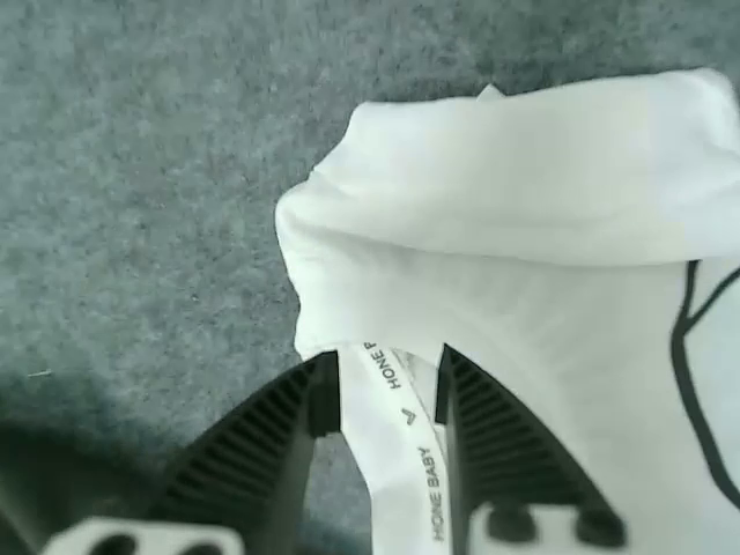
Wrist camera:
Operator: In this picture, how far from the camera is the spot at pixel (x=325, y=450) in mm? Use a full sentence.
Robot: The estimated depth of the spot at pixel (x=325, y=450) from the camera is 179 millimeters.
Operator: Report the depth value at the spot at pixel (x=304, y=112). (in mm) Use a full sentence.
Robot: The depth at the spot at pixel (x=304, y=112) is 189 millimeters.
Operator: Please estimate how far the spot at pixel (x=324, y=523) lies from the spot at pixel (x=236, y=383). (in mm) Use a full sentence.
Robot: The straight-line distance between the spot at pixel (x=324, y=523) and the spot at pixel (x=236, y=383) is 56 millimeters.
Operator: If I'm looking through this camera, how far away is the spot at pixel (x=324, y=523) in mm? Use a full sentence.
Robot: The camera sees the spot at pixel (x=324, y=523) at a depth of 177 millimeters.
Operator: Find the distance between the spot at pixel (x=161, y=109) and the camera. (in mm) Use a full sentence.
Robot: The depth at the spot at pixel (x=161, y=109) is 196 millimeters.
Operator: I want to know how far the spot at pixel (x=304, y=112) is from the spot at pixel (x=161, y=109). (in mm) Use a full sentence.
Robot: The vector from the spot at pixel (x=304, y=112) to the spot at pixel (x=161, y=109) has a length of 55 millimeters.
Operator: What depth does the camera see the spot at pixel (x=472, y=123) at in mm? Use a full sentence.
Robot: The z-distance from the camera to the spot at pixel (x=472, y=123) is 171 millimeters.
